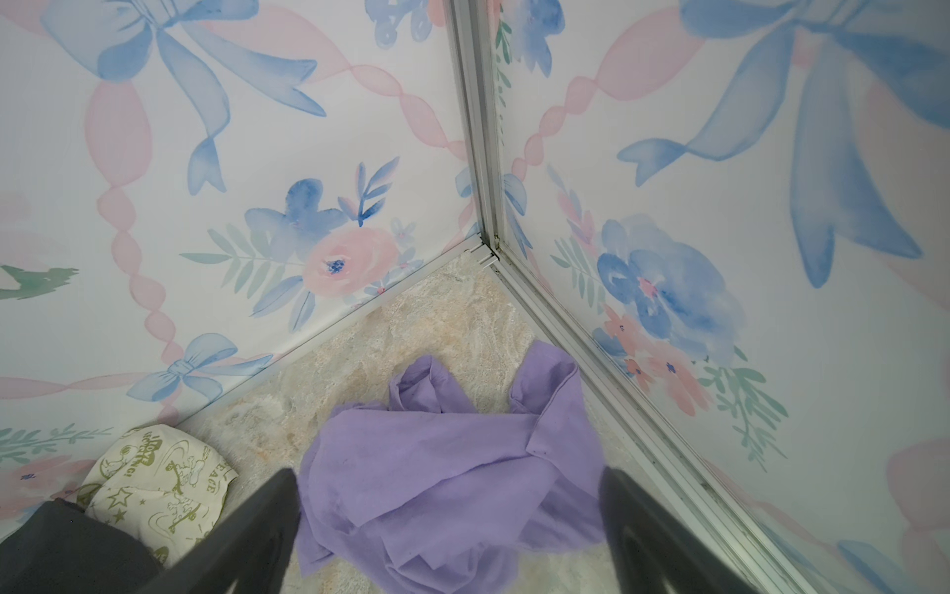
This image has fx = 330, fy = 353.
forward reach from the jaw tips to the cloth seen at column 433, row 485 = 16.6cm
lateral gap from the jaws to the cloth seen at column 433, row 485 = Left by 1.6cm
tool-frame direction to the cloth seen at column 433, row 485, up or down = Down
